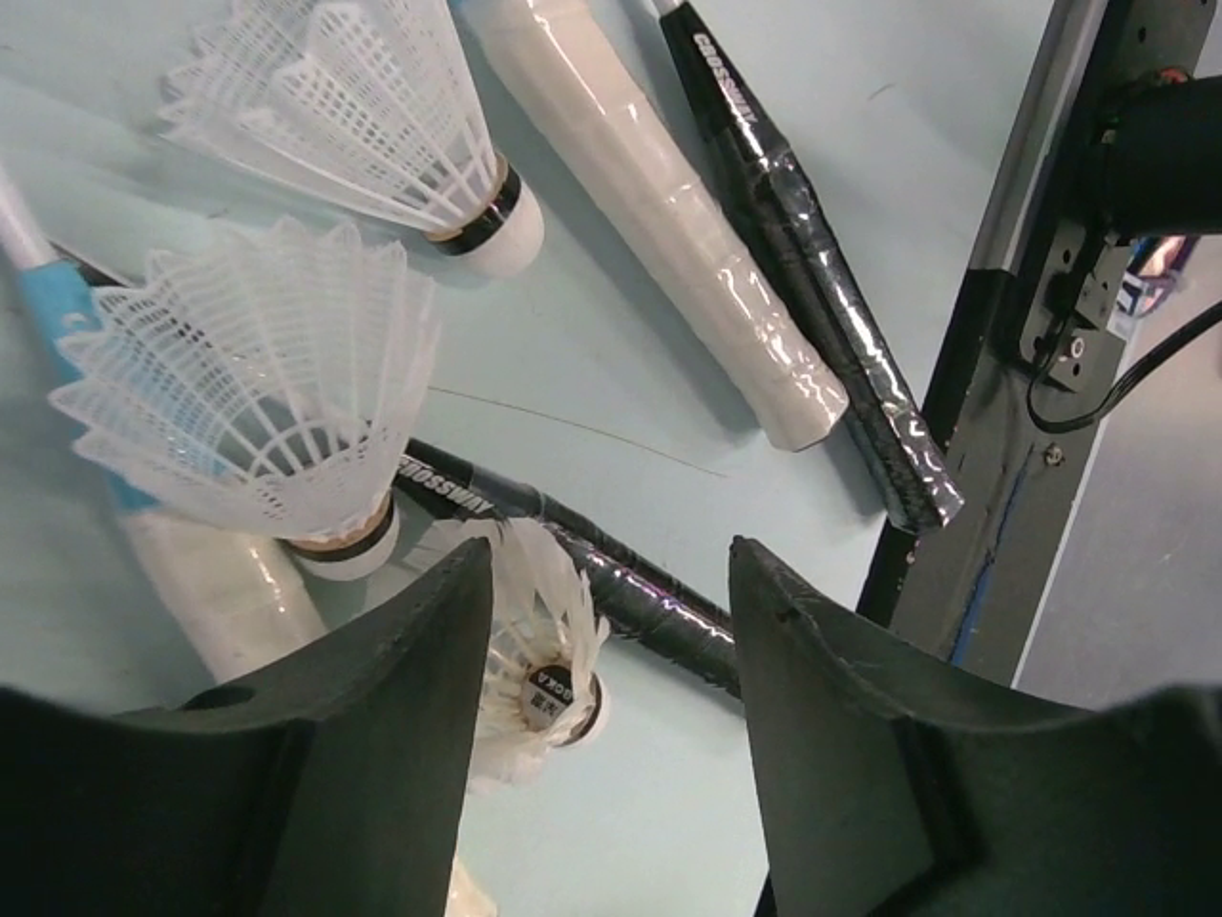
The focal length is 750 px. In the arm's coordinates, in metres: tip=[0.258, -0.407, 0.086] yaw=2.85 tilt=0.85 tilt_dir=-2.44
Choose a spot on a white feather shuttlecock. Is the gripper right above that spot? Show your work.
White feather shuttlecock: at (545, 698)
Spot straight below the gripper: (501, 497)
Error right in the picture: about 0.001 m
Error up in the picture: about -0.048 m
Picture right, in the arm's axes = (cos(yaw), sin(yaw)) = (cos(2.85), sin(2.85)) = (-0.958, 0.287)
Picture up, in the arm's axes = (-sin(yaw), cos(yaw)) = (-0.287, -0.958)
Move = error right * picture right + error up * picture up = 0.001 * (-0.958, 0.287) + (-0.048) * (-0.287, -0.958) = (0.013, 0.046) m
Goal = tip + move = (0.258, -0.407) + (0.013, 0.046) = (0.271, -0.361) m
Distance to move = sqrt(0.013^2 + 0.046^2) = 0.048 m
Lined up (within 0.02 m)? 0.048 >= 0.02, so no
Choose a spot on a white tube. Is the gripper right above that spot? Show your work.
White tube: at (548, 52)
Spot straight below the gripper: (501, 497)
Error right in the picture: about 0.011 m
Error up in the picture: about 0.106 m
Picture right, in the arm's axes = (cos(yaw), sin(yaw)) = (cos(2.85), sin(2.85)) = (-0.958, 0.287)
Picture up, in the arm's axes = (-sin(yaw), cos(yaw)) = (-0.287, -0.958)
Move = error right * picture right + error up * picture up = 0.011 * (-0.958, 0.287) + 0.106 * (-0.287, -0.958) = (-0.041, -0.098) m
Goal = tip + move = (0.258, -0.407) + (-0.041, -0.098) = (0.217, -0.505) m
Distance to move = sqrt((-0.041)^2 + (-0.098)^2) = 0.106 m
Lined up (within 0.02 m)? 0.106 >= 0.02, so no
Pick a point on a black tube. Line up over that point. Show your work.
Black tube: at (766, 191)
Spot straight below the gripper: (501, 497)
Error right in the picture: about 0.087 m
Error up in the picture: about 0.082 m
Picture right, in the arm's axes = (cos(yaw), sin(yaw)) = (cos(2.85), sin(2.85)) = (-0.958, 0.287)
Picture up, in the arm's axes = (-sin(yaw), cos(yaw)) = (-0.287, -0.958)
Move = error right * picture right + error up * picture up = 0.087 * (-0.958, 0.287) + 0.082 * (-0.287, -0.958) = (-0.107, -0.054) m
Goal = tip + move = (0.258, -0.407) + (-0.107, -0.054) = (0.151, -0.461) m
Distance to move = sqrt((-0.107)^2 + (-0.054)^2) = 0.120 m
Lined up before moving (within 0.02 m)? 0.120 >= 0.02, so no
